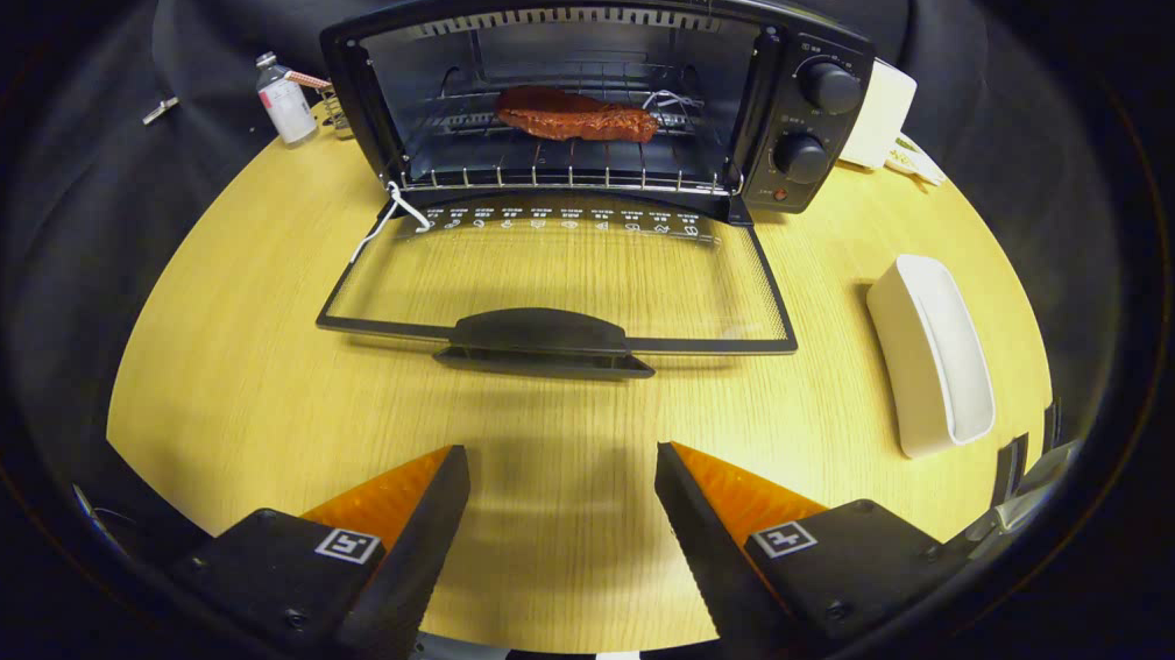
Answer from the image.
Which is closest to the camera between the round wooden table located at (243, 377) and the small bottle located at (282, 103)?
Going with the round wooden table.
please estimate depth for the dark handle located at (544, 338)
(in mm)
Roughly 183 mm from the viewpoint.
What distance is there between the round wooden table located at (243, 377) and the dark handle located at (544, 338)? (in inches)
Approximately 9.6 in.
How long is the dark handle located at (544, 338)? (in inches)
About 3.5 in, I think.
